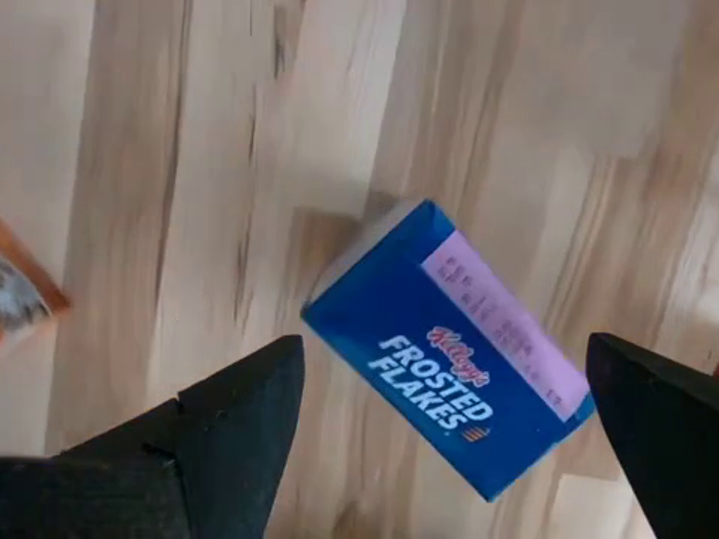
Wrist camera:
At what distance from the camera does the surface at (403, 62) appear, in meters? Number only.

0.225

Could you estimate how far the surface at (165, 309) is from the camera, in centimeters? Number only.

24.3

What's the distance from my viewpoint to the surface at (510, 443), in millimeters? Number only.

118

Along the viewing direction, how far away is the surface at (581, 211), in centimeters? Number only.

23.4

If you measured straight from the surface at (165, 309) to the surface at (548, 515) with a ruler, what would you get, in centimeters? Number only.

23.0

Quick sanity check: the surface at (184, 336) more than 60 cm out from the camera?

Nope.

